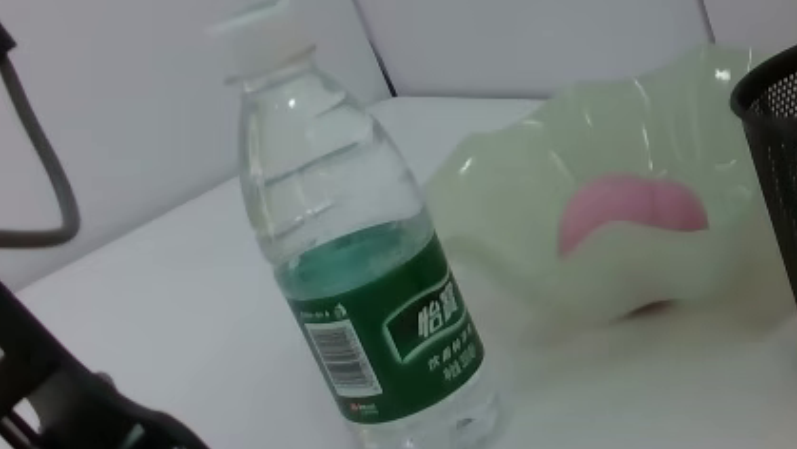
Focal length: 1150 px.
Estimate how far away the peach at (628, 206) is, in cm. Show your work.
True size ~ 5.7 cm
Endpoints: (561, 220), (696, 194)
Apparent size = sqrt((696 - 561)**2 + (220 - 194)**2) = 137 px
Distance = focal length * true size / apparent size = 1150 * 5.7 / 137 = 47.8 cm
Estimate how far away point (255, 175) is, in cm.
39.6
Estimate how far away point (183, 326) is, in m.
0.654
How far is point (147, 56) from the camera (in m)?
0.886
